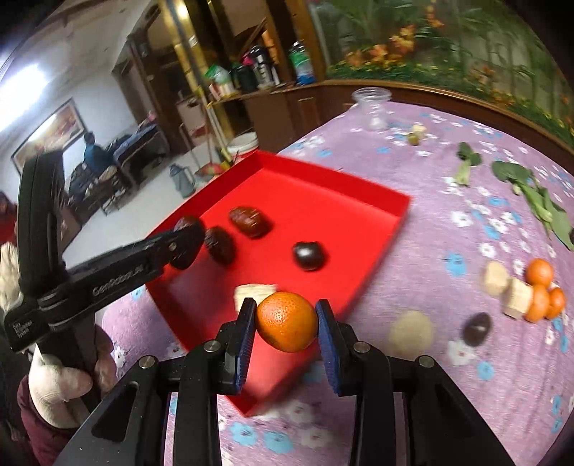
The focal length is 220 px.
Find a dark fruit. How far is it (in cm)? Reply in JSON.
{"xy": [309, 254], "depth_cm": 18.7}
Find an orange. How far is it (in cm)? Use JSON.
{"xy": [286, 319], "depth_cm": 10.3}
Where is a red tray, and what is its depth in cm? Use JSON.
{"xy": [309, 203], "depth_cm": 25.8}
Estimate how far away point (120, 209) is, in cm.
254.8
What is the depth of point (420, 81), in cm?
75.5
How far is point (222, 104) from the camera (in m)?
1.65
